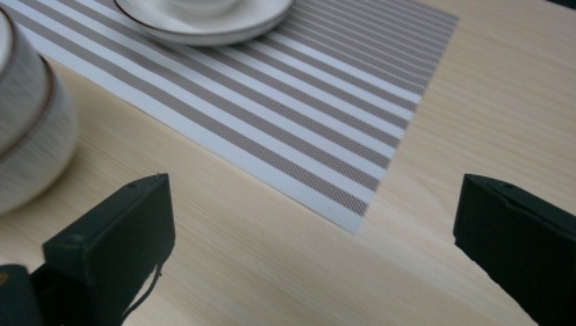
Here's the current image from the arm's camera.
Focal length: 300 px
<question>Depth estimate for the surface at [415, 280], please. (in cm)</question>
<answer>That's 18.7 centimeters.</answer>
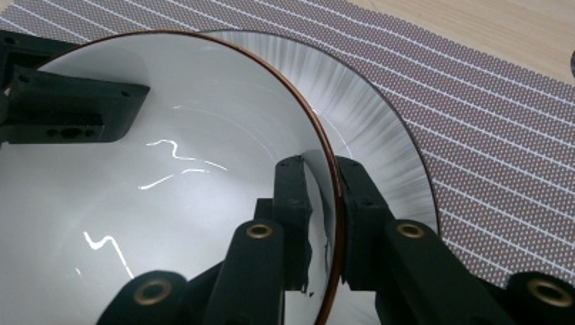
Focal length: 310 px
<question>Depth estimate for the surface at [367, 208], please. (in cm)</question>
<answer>That's 6.9 centimeters.</answer>
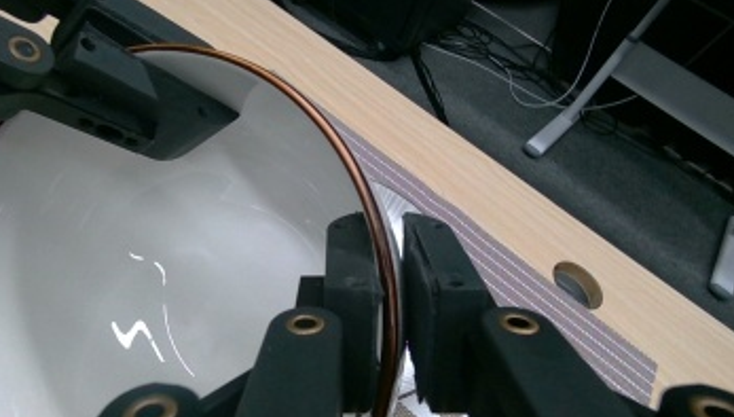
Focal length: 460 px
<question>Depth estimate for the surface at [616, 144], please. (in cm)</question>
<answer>That's 202.2 centimeters.</answer>
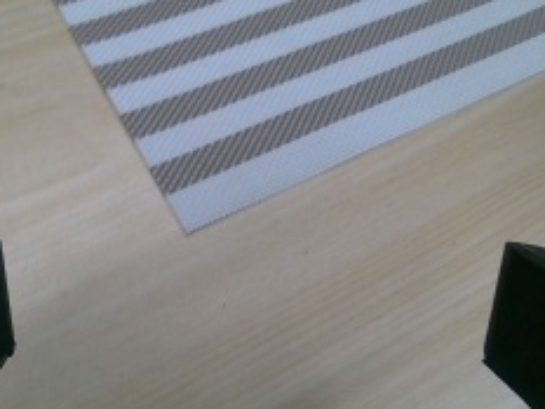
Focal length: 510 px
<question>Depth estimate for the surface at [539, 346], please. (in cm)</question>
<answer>That's 8.8 centimeters.</answer>
